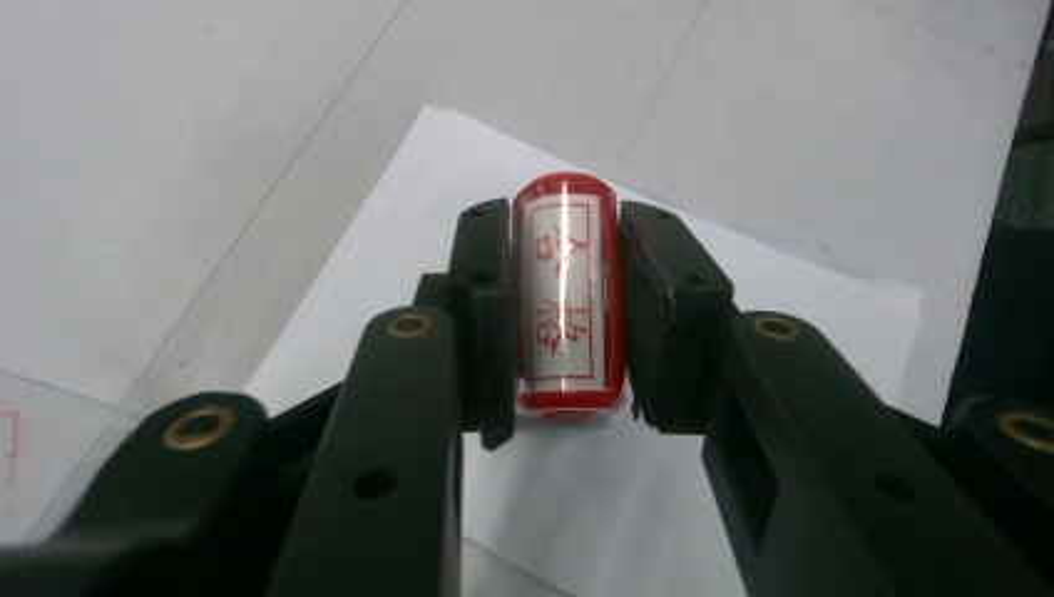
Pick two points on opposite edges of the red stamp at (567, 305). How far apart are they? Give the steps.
True size ~ 4.8 cm
Edges: (564, 172), (571, 411)
Apparent size = sqrt((571 - 564)**2 + (411 - 172)**2) = 239 px
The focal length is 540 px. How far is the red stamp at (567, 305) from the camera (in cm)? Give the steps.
Depth = focal length * true size / apparent size = 540 * 4.8 / 239 = 10.8 cm
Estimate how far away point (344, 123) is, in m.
0.168
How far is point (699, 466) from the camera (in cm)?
13.7
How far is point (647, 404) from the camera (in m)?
0.093
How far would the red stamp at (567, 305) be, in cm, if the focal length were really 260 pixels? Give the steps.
Depth = focal length * true size / apparent size = 260 * 4.8 / 239 = 5.2 cm
